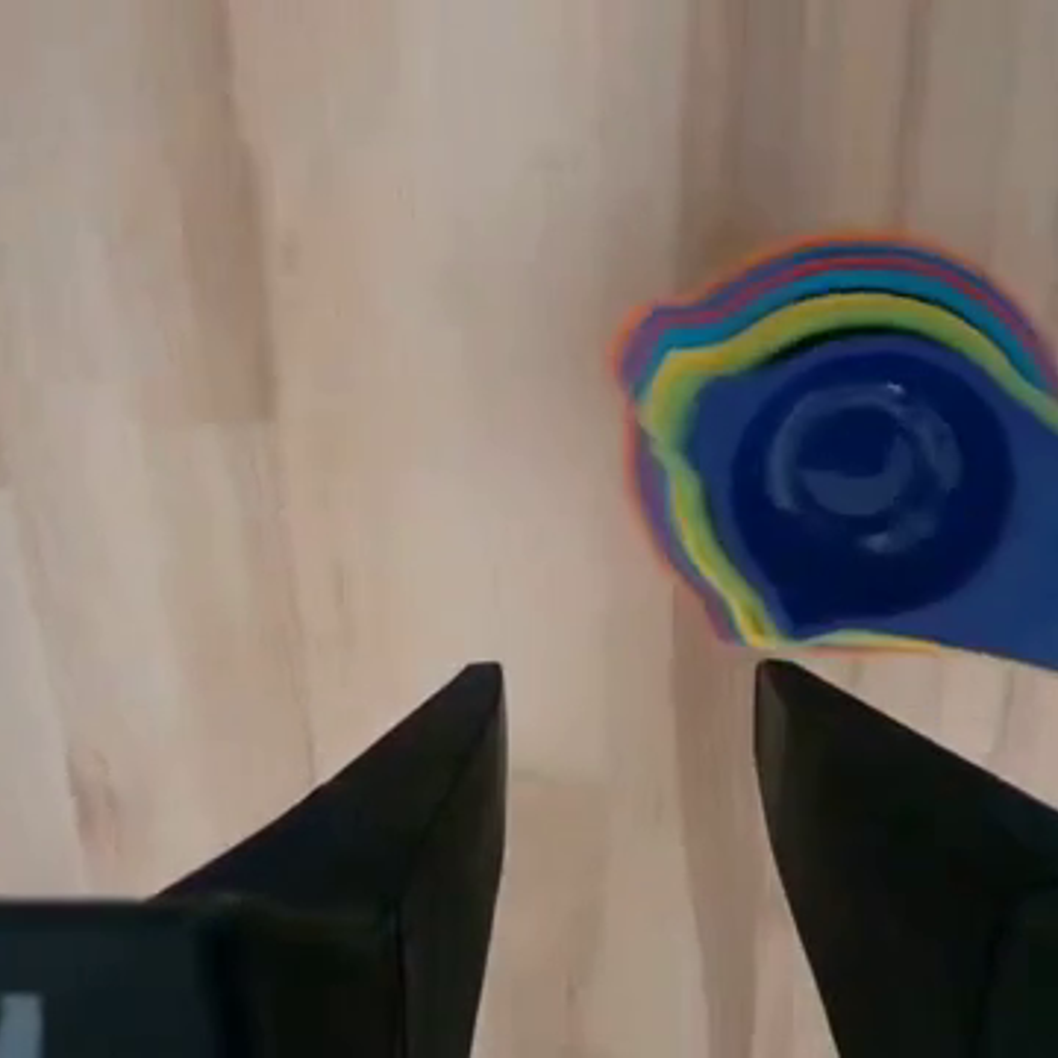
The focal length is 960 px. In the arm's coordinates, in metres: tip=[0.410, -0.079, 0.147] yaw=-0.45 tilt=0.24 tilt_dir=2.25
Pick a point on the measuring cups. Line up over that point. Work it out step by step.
Measuring cups: at (883, 486)
Spot straight below the gripper: (690, 532)
Gap right in the image ~ 0.034 m
Gap up in the image ~ 0.011 m
Image right, in the arm's axes = (cos(yaw), sin(yaw)) = (cos(-0.45), sin(-0.45)) = (0.900, -0.435)
Image up, in the arm's axes = (-sin(yaw), cos(yaw)) = (0.435, 0.900)
Move = gap right * image right + gap up * image up = 0.034 * (0.900, -0.435) + 0.011 * (0.435, 0.900) = (0.035, -0.005) m
Target = tip + move = (0.410, -0.079) + (0.035, -0.005) = (0.445, -0.084) m
Distance to move = sqrt(0.035**2 + (-0.005)**2) = 0.035 m
Lined up already (within 0.02 m)? 0.035 >= 0.02, so no
